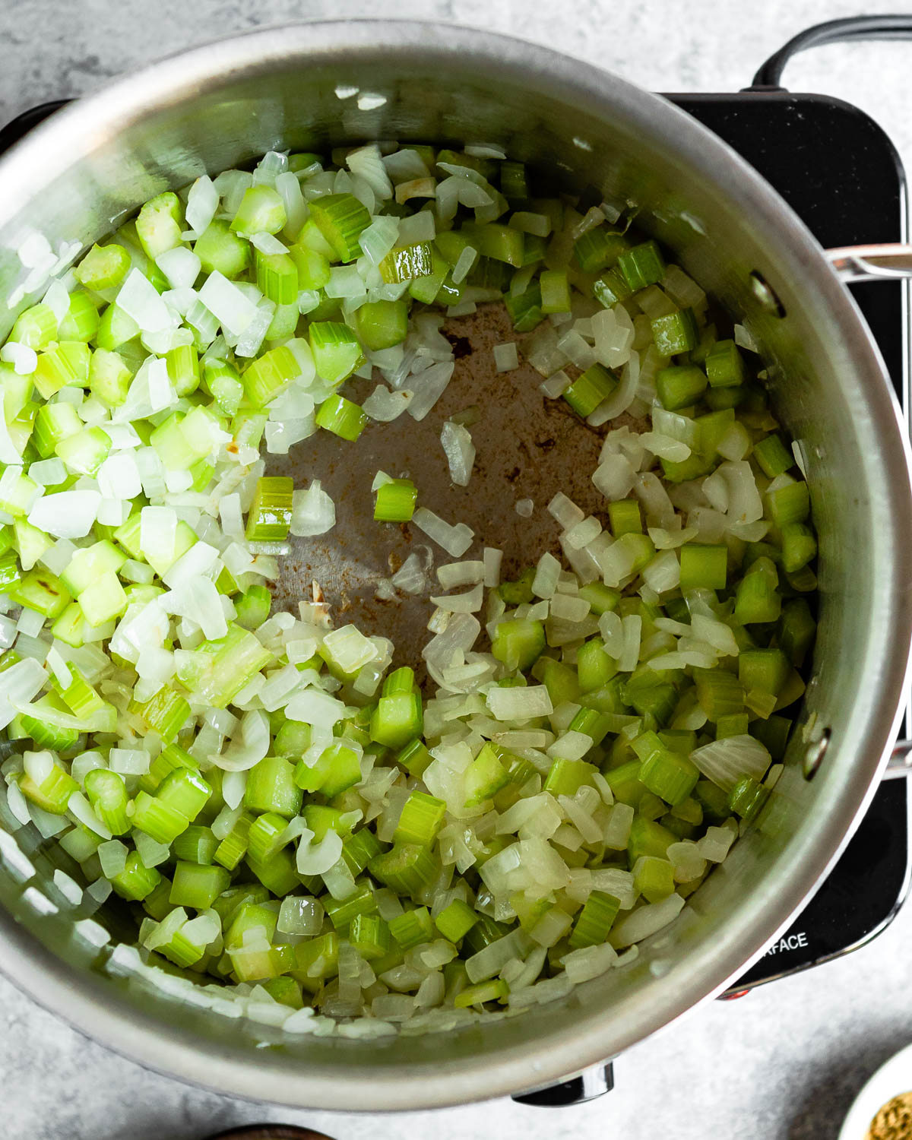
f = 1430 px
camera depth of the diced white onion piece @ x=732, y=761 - 38.7 cm
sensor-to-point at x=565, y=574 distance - 41.7 cm
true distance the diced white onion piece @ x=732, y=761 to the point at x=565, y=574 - 7.3 cm
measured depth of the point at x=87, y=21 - 44.1 cm
